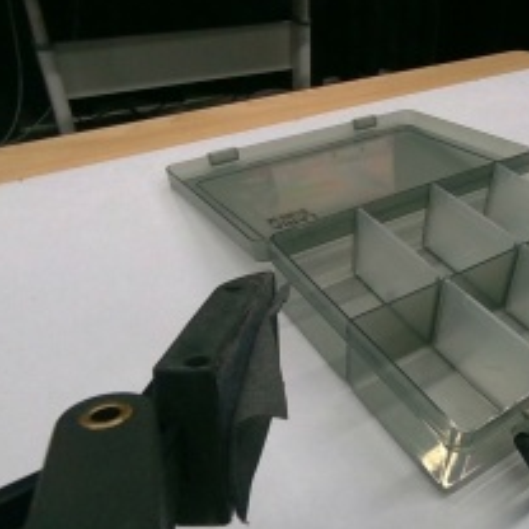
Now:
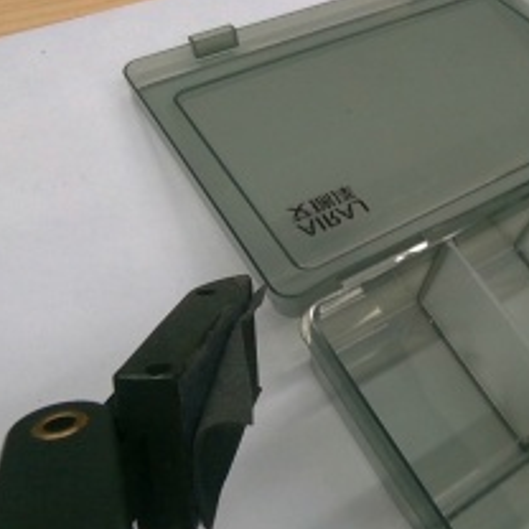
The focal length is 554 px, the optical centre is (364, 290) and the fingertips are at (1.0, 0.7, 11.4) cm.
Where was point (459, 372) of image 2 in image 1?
[383, 309]
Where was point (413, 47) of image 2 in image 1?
[355, 155]
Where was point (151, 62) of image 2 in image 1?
[183, 167]
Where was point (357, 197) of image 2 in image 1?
[310, 212]
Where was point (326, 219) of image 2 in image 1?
[289, 222]
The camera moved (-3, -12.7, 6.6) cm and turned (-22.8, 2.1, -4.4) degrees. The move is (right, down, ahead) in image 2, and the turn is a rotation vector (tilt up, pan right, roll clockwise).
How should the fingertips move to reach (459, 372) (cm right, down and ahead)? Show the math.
Match in image 1: (383, 309)
Lens distortion: small
With the camera's turn undone = (383, 309) rotated by (22.8, -2.1, 4.4) degrees = (370, 80)
Shift in y = 80 - 372 = -292 px
Pixels from centre = 80 - 290 = -210 px
Depth = (focal length · move down - pixels from centre · move ahead) / shift = (554 · (-12.7) - (-210) · 6.6) / (-292) = (-7035.8 - (-1386)) / (-292) = -5649.8 / (-292) = 19.3 cm
Right of the camera = (x - centre x) · depth / focal length = (459 - 364) · 19.3 / 554 = 3.3 cm
Down from the camera = (y - centre y) · depth / focal length = (372 - 290) · 19.3 / 554 = 2.9 cm
Offset = (right, down, depth) - fingertips = (3.3, 2.9, 19.3) - (1.0, 0.7, 11.4) = (2.3, 2.2, 7.9) cm
Between the fingers? no
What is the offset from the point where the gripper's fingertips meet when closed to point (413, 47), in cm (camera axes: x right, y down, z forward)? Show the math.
Match in image 1: (355, 155)
Lens distortion: small
With the camera's turn undone = (355, 155) rotated by (22.8, -2.1, 4.4) degrees = (353, -121)
Shift in y = -121 - 47 = -168 px
Pixels from centre = -121 - 290 = -411 px
Depth = (focal length · move down - pixels from centre · move ahead) / shift = (554 · (-12.7) - (-411) · 6.6) / (-168) = (-7035.8 - (-2712.6)) / (-168) = -4323.2 / (-168) = 25.7 cm
Right of the camera = (x - centre x) · depth / focal length = (413 - 364) · 25.7 / 554 = 2.3 cm
Down from the camera = (y - centre y) · depth / focal length = (47 - 290) · 25.7 / 554 = -11.3 cm
Offset = (right, down, depth) - fingertips = (2.3, -11.3, 25.7) - (1.0, 0.7, 11.4) = (1.3, -12.0, 14.3) cm
Between the fingers? no
